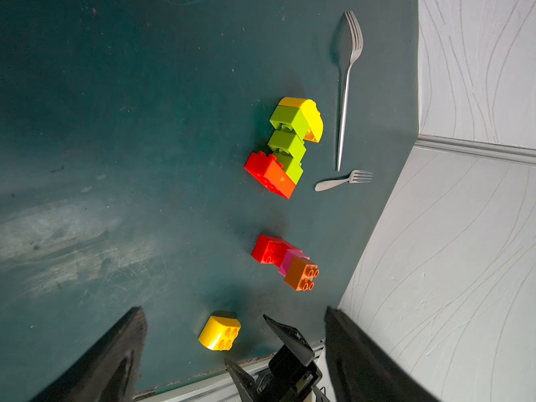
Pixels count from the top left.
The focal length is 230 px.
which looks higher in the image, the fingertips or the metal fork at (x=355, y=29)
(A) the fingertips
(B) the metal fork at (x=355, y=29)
B
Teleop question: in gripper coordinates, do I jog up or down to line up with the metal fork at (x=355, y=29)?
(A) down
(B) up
B
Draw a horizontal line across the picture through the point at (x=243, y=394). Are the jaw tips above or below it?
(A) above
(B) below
A
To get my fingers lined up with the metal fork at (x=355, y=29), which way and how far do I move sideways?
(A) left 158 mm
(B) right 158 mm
B
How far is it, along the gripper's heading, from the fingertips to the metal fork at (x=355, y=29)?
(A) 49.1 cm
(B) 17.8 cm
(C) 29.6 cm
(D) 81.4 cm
C
